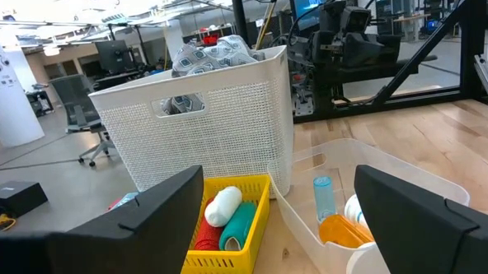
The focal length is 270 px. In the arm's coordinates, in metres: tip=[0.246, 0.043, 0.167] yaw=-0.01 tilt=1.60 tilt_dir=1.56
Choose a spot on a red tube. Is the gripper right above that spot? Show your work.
Red tube: at (205, 236)
Going straight down, the gripper lands: below the image
Error right in the image ~ -0.107 m
Error up in the image ~ 0.167 m
Image right, in the arm's axes = (cos(yaw), sin(yaw)) = (cos(-0.01), sin(-0.01)) = (1.000, -0.010)
Image up, in the arm's axes = (-sin(yaw), cos(yaw)) = (0.010, 1.000)
Move = error right * image right + error up * image up = -0.107 * (1.000, -0.010) + 0.167 * (0.010, 1.000) = (-0.105, 0.168) m
Goal = tip + move = (0.246, 0.043) + (-0.105, 0.168) = (0.141, 0.211) m
Length of the move = sqrt((-0.105)**2 + 0.168**2) = 0.198 m
Lined up (within 0.02 m)? 0.198 >= 0.02, so no
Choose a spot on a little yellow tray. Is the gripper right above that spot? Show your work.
Little yellow tray: at (253, 183)
Going straight down, the gripper lands: below the image
Error right in the image ~ -0.047 m
Error up in the image ~ 0.254 m
Image right, in the arm's axes = (cos(yaw), sin(yaw)) = (cos(-0.01), sin(-0.01)) = (1.000, -0.010)
Image up, in the arm's axes = (-sin(yaw), cos(yaw)) = (0.010, 1.000)
Move = error right * image right + error up * image up = -0.047 * (1.000, -0.010) + 0.254 * (0.010, 1.000) = (-0.044, 0.254) m
Goal = tip + move = (0.246, 0.043) + (-0.044, 0.254) = (0.202, 0.297) m
Length of the move = sqrt((-0.044)**2 + 0.254**2) = 0.258 m
Lined up (within 0.02 m)? 0.258 >= 0.02, so no
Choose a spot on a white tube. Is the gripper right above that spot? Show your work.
White tube: at (223, 204)
Going straight down, the gripper lands: below the image
Error right in the image ~ -0.082 m
Error up in the image ~ 0.193 m
Image right, in the arm's axes = (cos(yaw), sin(yaw)) = (cos(-0.01), sin(-0.01)) = (1.000, -0.010)
Image up, in the arm's axes = (-sin(yaw), cos(yaw)) = (0.010, 1.000)
Move = error right * image right + error up * image up = -0.082 * (1.000, -0.010) + 0.193 * (0.010, 1.000) = (-0.080, 0.194) m
Goal = tip + move = (0.246, 0.043) + (-0.080, 0.194) = (0.166, 0.237) m
Length of the move = sqrt((-0.080)**2 + 0.194**2) = 0.210 m
Lined up (within 0.02 m)? 0.210 >= 0.02, so no
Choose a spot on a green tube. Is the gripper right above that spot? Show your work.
Green tube: at (240, 224)
Going straight down, the gripper lands: below the image
Error right in the image ~ -0.062 m
Error up in the image ~ 0.168 m
Image right, in the arm's axes = (cos(yaw), sin(yaw)) = (cos(-0.01), sin(-0.01)) = (1.000, -0.010)
Image up, in the arm's axes = (-sin(yaw), cos(yaw)) = (0.010, 1.000)
Move = error right * image right + error up * image up = -0.062 * (1.000, -0.010) + 0.168 * (0.010, 1.000) = (-0.060, 0.169) m
Goal = tip + move = (0.246, 0.043) + (-0.060, 0.169) = (0.186, 0.212) m
Length of the move = sqrt((-0.060)**2 + 0.169**2) = 0.179 m
Lined up (within 0.02 m)? 0.179 >= 0.02, so no
